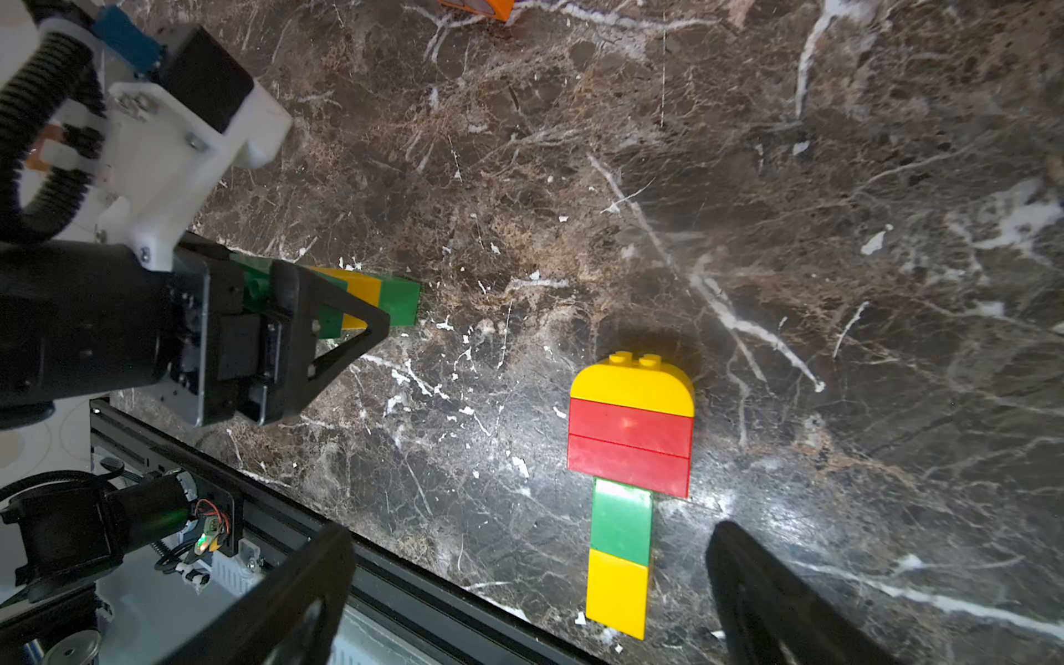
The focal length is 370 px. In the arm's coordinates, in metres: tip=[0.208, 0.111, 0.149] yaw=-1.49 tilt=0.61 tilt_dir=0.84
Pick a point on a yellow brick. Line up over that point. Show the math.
Yellow brick: at (618, 580)
Where the gripper would land: (624, 428)
Gap right in the picture ≈ -0.002 m
Gap up in the picture ≈ -0.078 m
Picture right, in the arm's axes = (cos(yaw), sin(yaw)) = (cos(-1.49), sin(-1.49)) = (0.081, -0.997)
Picture up, in the arm's axes = (-sin(yaw), cos(yaw)) = (0.997, 0.081)
Move = gap right × picture right + gap up × picture up = -0.002 × (0.081, -0.997) + (-0.078) × (0.997, 0.081) = (-0.078, -0.004) m
Goal = tip + move = (0.208, 0.111) + (-0.078, -0.004) = (0.130, 0.107) m
Length of the move = √((-0.078)² + (-0.004)²) = 0.078 m
Lined up before the move (within 0.02 m)? 0.078 ≥ 0.02, so no
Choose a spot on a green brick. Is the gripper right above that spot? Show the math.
Green brick: at (622, 506)
Where the gripper would land: (624, 428)
Gap right in the picture ≈ -0.001 m
Gap up in the picture ≈ -0.040 m
Picture right, in the arm's axes = (cos(yaw), sin(yaw)) = (cos(-1.49), sin(-1.49)) = (0.081, -0.997)
Picture up, in the arm's axes = (-sin(yaw), cos(yaw)) = (0.997, 0.081)
Move = gap right × picture right + gap up × picture up = -0.001 × (0.081, -0.997) + (-0.040) × (0.997, 0.081) = (-0.040, -0.002) m
Goal = tip + move = (0.208, 0.111) + (-0.040, -0.002) = (0.168, 0.109) m
Length of the move = √((-0.040)² + (-0.002)²) = 0.040 m
Lined up (within 0.02 m)? 0.040 ≥ 0.02, so no
